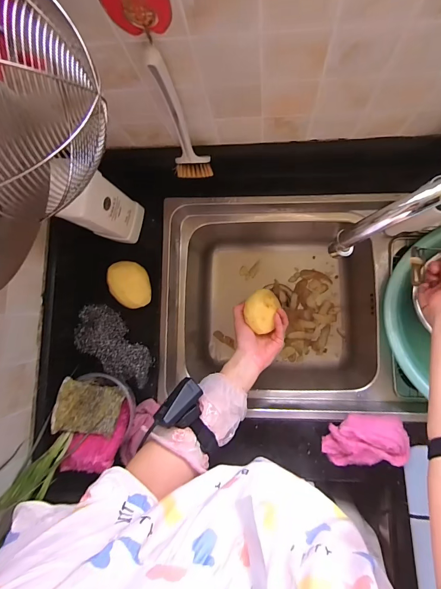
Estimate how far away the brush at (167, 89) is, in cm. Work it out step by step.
Edge pixels: (153, 43), (190, 178)
Physical size across the view ≈ 19.0 cm
Size in the image = √((190 − 153)² + (178 − 43)²) = 140 px
Focal length ≈ 320 px
Depth = focal length × physical size ÷ size in the image = 320 × 19.0 ÷ 140 = 43.4 cm
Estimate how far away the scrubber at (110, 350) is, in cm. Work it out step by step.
Edge pixels: (78, 314), (149, 370)
Physical size across the view ≈ 16.9 cm
Size in the image = √((149 − 78)² + (370 − 314)²) = 90 px
Depth = focal length × physical size ÷ size in the image = 320 × 16.9 ÷ 90 = 60.1 cm
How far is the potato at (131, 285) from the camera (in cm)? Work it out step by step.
Edge pixels: (129, 261), (129, 308)
Physical size across the view ≈ 9.0 cm
Size in the image = 308 − 261 = 47 px
Depth = focal length × physical size ÷ size in the image = 320 × 9.0 ÷ 47 = 61.3 cm
